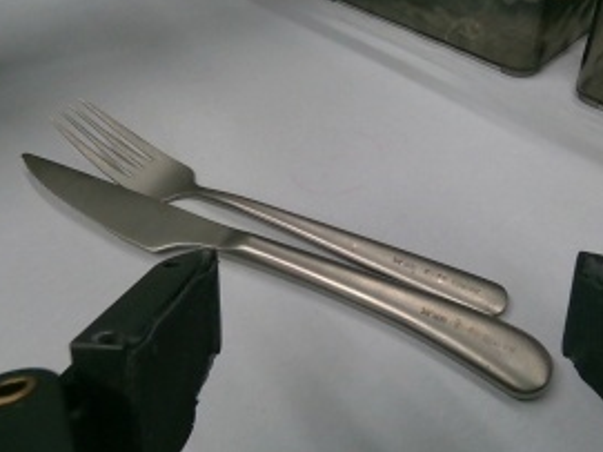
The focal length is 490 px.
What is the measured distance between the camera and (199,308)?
0.085 meters

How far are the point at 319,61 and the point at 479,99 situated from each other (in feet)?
0.282

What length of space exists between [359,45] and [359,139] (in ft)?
0.251

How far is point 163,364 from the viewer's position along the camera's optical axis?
0.072 metres

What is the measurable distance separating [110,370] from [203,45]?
0.834 feet

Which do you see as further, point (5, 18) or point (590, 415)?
point (5, 18)

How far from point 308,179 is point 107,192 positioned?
0.270ft

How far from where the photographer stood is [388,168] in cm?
19.1

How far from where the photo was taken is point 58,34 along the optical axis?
12.93 inches

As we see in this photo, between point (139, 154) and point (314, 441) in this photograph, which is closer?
point (314, 441)

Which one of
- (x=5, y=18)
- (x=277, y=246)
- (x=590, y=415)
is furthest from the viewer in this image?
(x=5, y=18)

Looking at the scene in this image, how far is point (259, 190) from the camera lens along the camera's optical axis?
0.197 m

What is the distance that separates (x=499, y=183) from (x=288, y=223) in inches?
3.14

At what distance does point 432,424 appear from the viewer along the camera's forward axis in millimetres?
124

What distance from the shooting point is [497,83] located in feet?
0.699

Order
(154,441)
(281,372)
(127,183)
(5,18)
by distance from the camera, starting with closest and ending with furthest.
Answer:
1. (154,441)
2. (281,372)
3. (127,183)
4. (5,18)

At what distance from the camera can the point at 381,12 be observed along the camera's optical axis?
0.262 metres

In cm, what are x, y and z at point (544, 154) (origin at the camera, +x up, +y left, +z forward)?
(2.8, -9.4, 18.0)

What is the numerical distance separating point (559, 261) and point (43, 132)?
0.244m

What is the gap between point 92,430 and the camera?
6.6 centimetres

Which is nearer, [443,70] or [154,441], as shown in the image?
[154,441]

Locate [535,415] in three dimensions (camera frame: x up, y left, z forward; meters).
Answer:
(-0.049, -0.061, 0.120)

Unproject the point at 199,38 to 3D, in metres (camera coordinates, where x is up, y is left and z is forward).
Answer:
(0.109, 0.059, 0.292)
